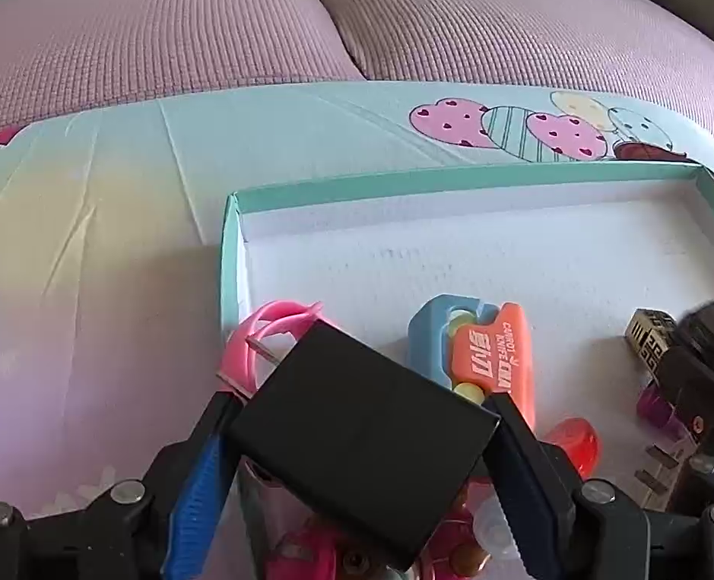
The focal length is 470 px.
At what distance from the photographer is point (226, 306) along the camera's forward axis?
0.159 meters

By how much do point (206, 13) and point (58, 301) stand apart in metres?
0.341

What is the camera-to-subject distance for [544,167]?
217mm

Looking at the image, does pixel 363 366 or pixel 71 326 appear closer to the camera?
pixel 363 366

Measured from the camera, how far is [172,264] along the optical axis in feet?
0.659

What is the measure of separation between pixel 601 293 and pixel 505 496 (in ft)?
0.487

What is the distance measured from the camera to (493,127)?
11.20 inches

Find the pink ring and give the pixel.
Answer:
(274, 330)

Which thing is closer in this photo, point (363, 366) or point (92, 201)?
point (363, 366)

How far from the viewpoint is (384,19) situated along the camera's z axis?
1.404 feet

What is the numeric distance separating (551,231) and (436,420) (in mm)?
162

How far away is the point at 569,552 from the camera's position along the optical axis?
0.065m

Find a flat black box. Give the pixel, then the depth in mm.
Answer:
(365,436), 98 mm

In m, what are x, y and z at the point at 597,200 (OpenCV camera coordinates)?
(0.137, -0.051, 0.239)

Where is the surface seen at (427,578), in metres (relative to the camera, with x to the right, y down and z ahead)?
(0.020, 0.080, 0.111)

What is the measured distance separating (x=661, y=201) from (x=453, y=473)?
252 millimetres

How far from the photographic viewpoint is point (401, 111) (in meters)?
0.287

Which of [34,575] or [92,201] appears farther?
[92,201]

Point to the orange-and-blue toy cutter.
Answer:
[479, 349]

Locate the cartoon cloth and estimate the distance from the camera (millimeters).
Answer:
(57, 254), 198 millimeters

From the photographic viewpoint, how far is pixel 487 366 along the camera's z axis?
5.73 inches
